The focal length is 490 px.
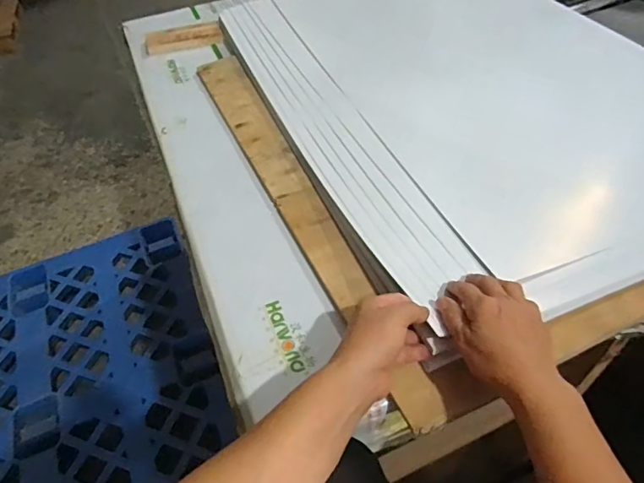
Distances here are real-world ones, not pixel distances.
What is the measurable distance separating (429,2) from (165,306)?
3.461 feet

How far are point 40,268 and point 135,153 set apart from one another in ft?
2.33

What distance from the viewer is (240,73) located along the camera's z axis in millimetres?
894

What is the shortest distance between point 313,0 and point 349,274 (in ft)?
2.25

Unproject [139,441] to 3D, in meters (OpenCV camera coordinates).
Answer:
(-0.448, 0.489, 1.188)

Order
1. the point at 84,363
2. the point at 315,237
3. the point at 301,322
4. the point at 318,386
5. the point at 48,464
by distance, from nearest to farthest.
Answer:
the point at 318,386, the point at 301,322, the point at 315,237, the point at 48,464, the point at 84,363

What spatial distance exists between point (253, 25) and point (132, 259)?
35.20 inches

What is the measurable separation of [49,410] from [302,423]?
1141mm

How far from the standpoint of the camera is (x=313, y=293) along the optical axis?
573mm

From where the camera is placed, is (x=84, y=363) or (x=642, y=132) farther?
(x=84, y=363)

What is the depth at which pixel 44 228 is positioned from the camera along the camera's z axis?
1.83 m

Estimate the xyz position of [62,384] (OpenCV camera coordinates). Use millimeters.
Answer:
(-698, 385, 1304)

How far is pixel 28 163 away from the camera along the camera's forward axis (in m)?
2.08

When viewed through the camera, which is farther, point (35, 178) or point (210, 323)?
point (35, 178)

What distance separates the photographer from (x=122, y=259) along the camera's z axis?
5.076ft

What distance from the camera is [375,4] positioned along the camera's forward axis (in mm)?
987

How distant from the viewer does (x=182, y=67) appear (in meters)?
0.93

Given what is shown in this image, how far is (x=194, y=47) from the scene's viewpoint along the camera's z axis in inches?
38.08

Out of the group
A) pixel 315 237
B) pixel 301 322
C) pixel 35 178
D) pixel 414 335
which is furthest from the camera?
pixel 35 178

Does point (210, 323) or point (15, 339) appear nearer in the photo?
point (210, 323)

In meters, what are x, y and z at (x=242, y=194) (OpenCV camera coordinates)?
(-0.111, -0.066, 0.684)

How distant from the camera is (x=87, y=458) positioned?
115.1 cm

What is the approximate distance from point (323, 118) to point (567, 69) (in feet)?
1.54
